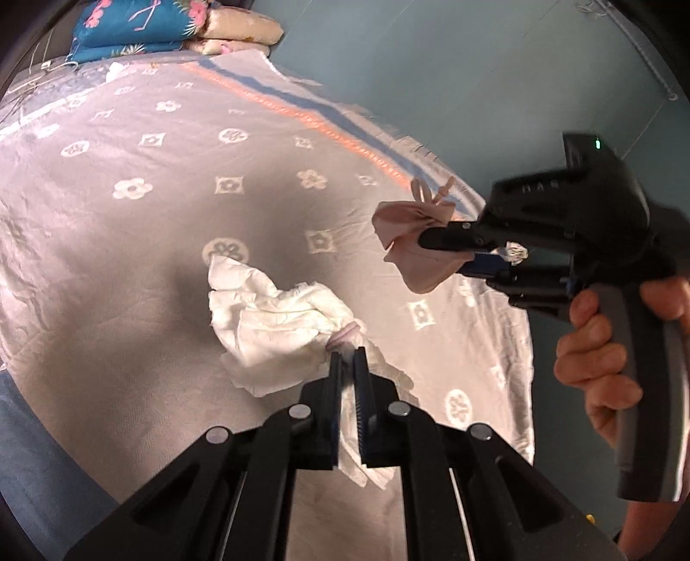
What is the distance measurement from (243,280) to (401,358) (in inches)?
7.33

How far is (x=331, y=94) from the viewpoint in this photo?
111.0cm

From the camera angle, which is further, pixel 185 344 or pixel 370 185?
pixel 370 185

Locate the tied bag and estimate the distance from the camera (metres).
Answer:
(411, 246), 0.174 metres

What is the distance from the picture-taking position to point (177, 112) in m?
0.300

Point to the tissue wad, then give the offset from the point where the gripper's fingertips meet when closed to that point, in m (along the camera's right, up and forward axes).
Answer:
(270,327), offset (-0.036, 0.018, -0.007)

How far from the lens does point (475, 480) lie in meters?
0.049

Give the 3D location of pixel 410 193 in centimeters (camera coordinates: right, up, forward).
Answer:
(13.0, 19.9, 49.2)

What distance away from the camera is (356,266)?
30.5 centimetres

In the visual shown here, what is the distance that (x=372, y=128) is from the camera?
595 millimetres

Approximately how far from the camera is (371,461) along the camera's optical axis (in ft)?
0.212

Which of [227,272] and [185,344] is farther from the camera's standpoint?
[185,344]

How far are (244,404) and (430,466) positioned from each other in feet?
0.485

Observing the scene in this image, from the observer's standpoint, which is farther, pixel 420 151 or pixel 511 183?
pixel 420 151

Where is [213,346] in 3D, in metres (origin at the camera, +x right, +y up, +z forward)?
(-0.097, -0.039, 0.176)

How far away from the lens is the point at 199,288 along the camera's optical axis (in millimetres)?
196

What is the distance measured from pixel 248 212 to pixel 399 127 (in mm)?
1370

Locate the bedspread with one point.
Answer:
(142,268)

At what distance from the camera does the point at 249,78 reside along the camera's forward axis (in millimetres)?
506

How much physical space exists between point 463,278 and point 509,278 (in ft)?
0.810
